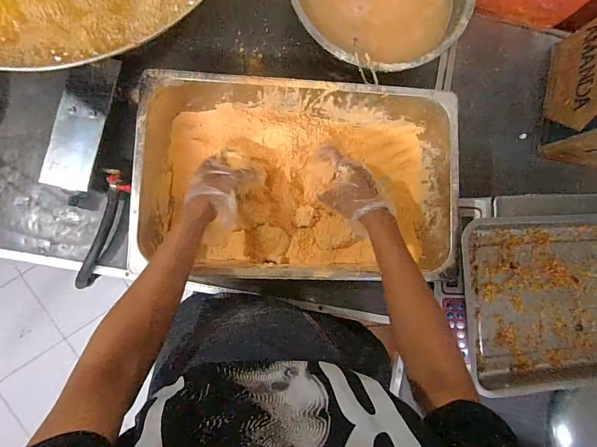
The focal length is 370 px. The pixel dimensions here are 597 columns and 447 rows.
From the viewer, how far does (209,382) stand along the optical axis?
36.3cm

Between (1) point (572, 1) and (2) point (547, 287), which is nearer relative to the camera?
(2) point (547, 287)

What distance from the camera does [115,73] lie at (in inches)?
26.24

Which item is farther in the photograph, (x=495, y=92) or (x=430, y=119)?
(x=495, y=92)

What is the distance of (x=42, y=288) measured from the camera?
1446mm

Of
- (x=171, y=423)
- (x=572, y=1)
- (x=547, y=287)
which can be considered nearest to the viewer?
(x=171, y=423)

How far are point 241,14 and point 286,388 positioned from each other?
716 millimetres

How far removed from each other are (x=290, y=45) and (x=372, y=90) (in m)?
0.248

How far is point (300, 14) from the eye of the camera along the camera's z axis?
63.6 cm

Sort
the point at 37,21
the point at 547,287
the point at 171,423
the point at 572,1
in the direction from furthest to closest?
the point at 572,1, the point at 547,287, the point at 37,21, the point at 171,423

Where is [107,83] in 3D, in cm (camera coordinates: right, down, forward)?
(-34.1, -24.9, 65.8)

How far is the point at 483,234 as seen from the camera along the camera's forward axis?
0.642m

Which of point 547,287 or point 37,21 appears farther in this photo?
point 547,287

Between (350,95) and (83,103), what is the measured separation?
0.478m

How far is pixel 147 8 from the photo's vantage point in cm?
46.5

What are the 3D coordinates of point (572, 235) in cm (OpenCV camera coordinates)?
(50.0, 2.2, 65.5)

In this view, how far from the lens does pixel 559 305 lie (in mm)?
660

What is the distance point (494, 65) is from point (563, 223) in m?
0.401

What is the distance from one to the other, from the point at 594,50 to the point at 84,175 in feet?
3.157

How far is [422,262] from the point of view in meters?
0.679

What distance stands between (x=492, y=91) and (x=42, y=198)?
971mm

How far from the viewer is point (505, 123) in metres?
0.810

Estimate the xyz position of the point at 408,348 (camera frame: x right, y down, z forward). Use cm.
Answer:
(14.2, 16.1, 46.6)
